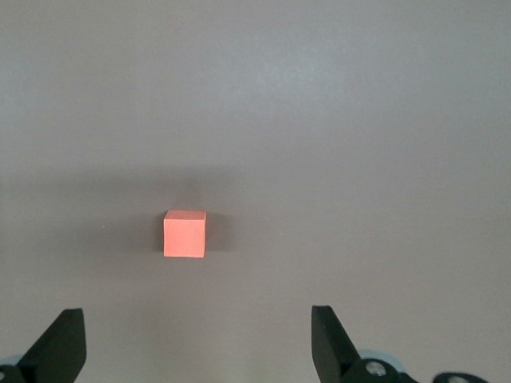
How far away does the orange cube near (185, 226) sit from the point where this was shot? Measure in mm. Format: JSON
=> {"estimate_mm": 587}
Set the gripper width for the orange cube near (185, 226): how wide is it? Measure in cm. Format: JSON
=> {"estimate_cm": 6}
